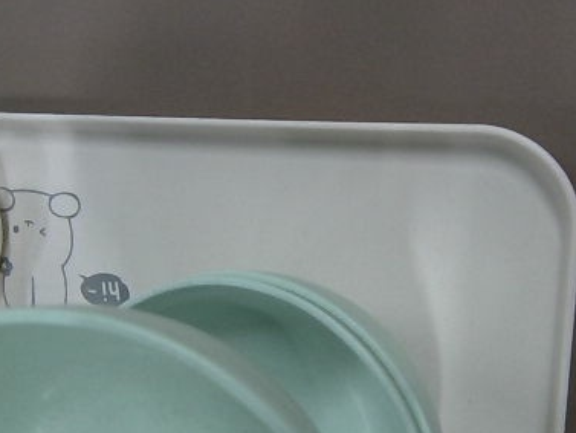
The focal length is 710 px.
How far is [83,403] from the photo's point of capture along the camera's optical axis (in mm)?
206

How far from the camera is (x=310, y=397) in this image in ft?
0.823

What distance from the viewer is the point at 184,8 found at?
29.4 cm

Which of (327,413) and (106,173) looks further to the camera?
(106,173)

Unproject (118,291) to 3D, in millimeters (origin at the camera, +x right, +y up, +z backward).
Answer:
(-76, -34, -320)

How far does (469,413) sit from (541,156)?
9.5 cm

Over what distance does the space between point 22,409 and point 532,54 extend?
19.3cm

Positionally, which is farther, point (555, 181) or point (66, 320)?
point (555, 181)

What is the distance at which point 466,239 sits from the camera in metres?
0.246

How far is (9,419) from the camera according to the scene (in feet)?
0.666

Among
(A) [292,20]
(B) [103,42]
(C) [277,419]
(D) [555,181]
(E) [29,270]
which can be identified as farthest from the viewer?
(E) [29,270]

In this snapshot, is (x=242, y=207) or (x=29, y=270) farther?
(x=29, y=270)

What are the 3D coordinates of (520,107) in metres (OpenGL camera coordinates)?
(0.078, 0.036, -0.236)

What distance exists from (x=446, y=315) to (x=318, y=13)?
0.122 m

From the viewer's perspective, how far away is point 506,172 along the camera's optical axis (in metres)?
0.237

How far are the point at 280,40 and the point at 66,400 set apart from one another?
0.500 ft

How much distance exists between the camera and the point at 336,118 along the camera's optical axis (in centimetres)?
26.7

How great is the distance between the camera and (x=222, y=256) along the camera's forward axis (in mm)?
294

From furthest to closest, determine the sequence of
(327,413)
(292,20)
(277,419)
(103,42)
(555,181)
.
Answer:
1. (103,42)
2. (292,20)
3. (327,413)
4. (555,181)
5. (277,419)

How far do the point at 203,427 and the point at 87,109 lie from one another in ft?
0.573

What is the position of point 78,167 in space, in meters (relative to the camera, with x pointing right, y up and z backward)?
(-0.095, 0.022, -0.324)

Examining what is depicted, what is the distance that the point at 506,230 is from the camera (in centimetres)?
23.9

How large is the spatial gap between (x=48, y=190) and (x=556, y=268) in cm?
22.8
